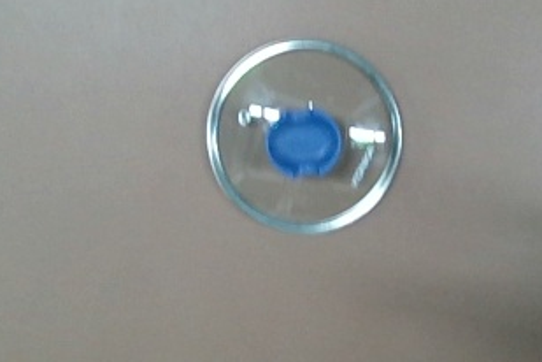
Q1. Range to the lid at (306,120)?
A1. About 0.553 meters.

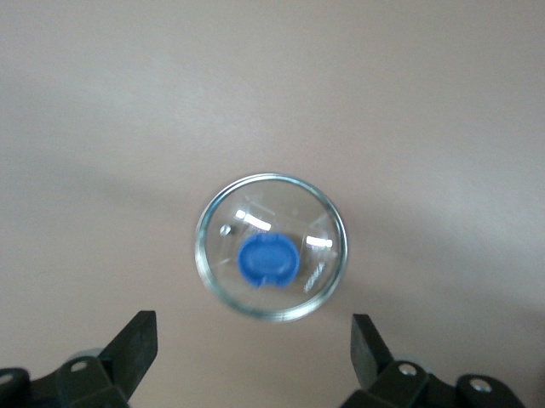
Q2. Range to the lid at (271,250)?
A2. About 0.324 meters.

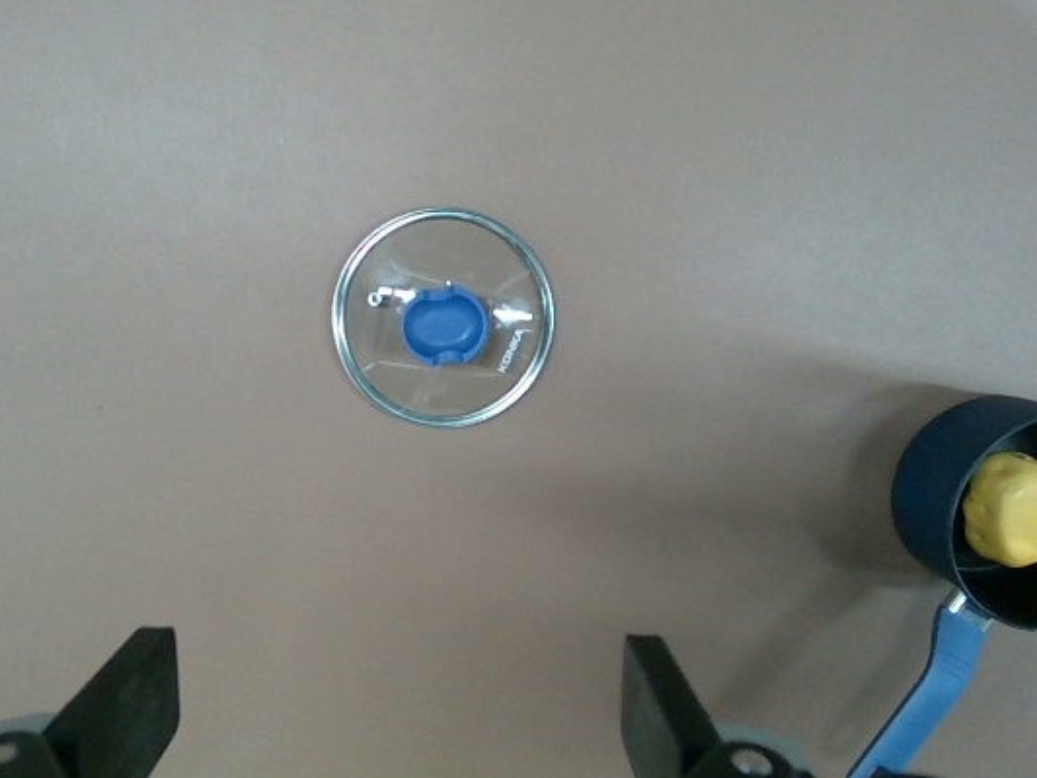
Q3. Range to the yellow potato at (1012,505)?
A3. About 0.551 meters.

